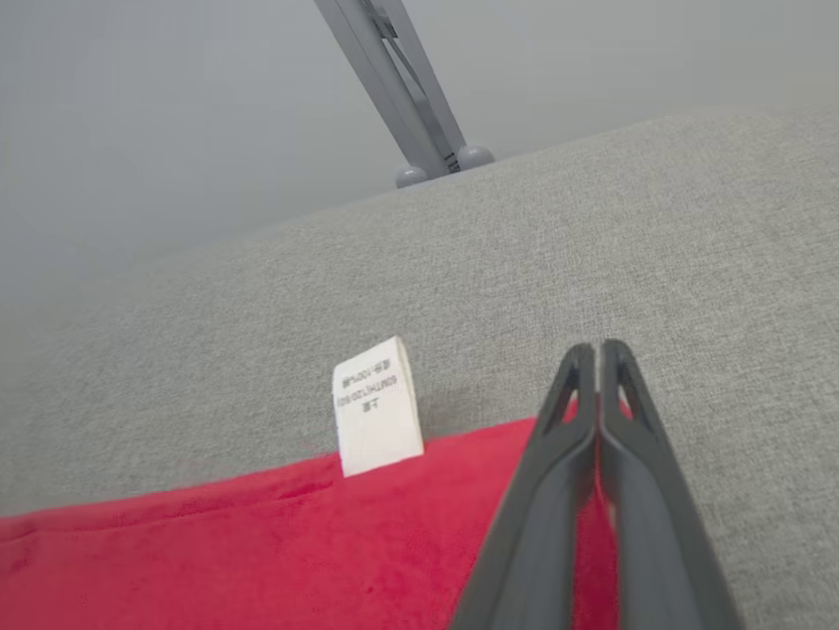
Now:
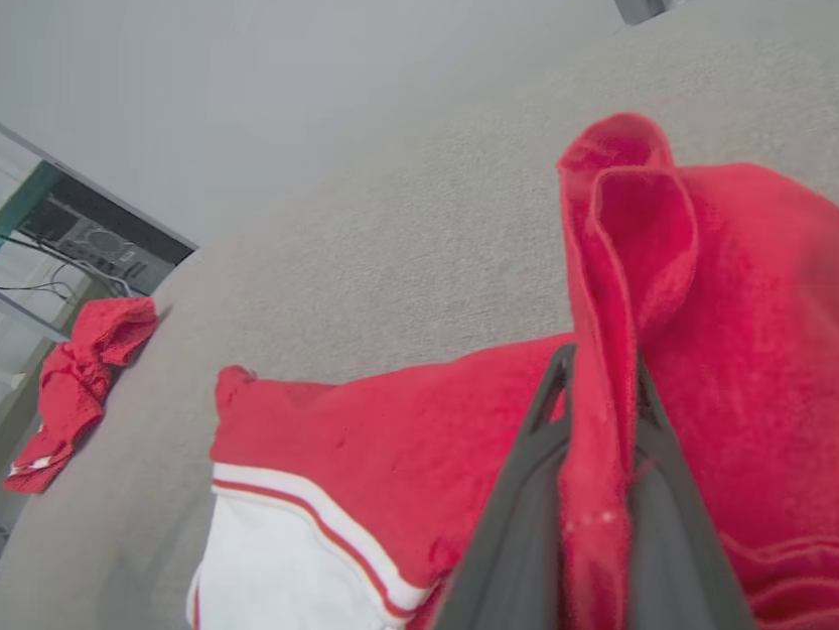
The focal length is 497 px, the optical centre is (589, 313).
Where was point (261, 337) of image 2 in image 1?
out of view
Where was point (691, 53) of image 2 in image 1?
[401, 269]
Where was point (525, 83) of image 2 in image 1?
[206, 255]
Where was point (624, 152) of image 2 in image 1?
moved
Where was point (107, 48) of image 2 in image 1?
out of view
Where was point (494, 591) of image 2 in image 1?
on the gripper
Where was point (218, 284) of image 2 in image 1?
out of view
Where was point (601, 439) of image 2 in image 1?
moved
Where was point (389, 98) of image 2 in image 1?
[101, 209]
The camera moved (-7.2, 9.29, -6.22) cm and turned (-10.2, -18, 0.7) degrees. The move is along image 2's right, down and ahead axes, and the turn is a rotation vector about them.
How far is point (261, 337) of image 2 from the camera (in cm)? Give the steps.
In image 1: out of view, so can't triangulate
Estimated depth ≈ 34.6 cm
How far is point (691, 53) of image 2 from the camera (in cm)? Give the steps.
In image 1: (401, 269)
Lens distortion: small
Without the rotation = (401, 269) rotated by (10.2, 18, -0.7) degrees = (562, 184)
Disparity in y = 184 − 53 = 131 px
Pixels from centre = 184 − 313 = -129 px
Depth = (focal length × move down − pixels from centre × move ahead) / disparity = (497 × 9.29 − (-129) × (-6.22)) / 131 = (4617.13 − 802.38) / 131 = 3814.75 / 131 = 29.1 cm
